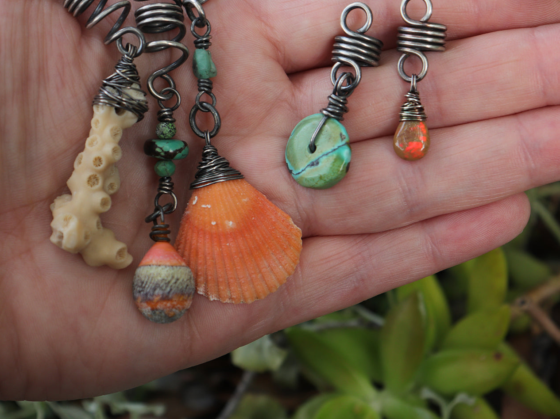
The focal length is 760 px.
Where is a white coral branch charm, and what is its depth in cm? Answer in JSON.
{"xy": [100, 170], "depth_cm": 18.7}
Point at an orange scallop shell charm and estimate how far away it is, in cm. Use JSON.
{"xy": [237, 242], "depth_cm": 20.2}
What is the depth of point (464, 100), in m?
0.209
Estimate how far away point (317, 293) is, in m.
0.205
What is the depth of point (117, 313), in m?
0.193
